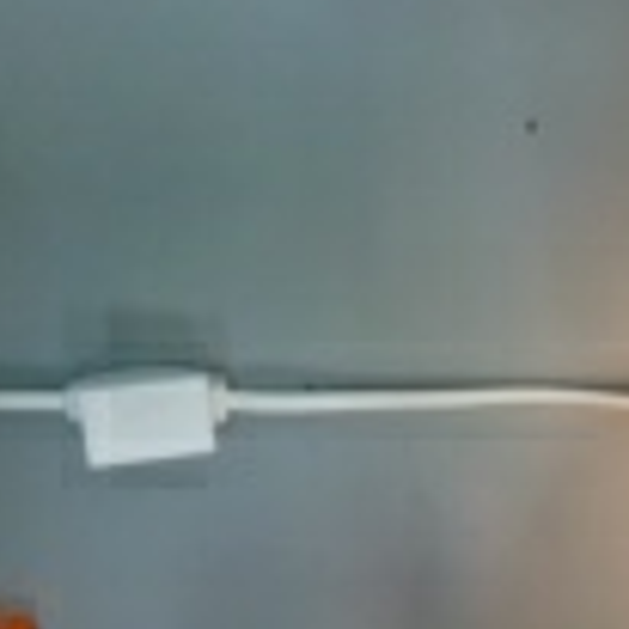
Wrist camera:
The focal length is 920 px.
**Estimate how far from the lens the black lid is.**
I can't answer that: there isn't a black lid in the photo.

**In three-dimensional space, how far apart are pixel (143, 198) and pixel (167, 430)?**
Roughly 0.081m

**camera to the small white inline block distance pls**
Roughly 0.325m

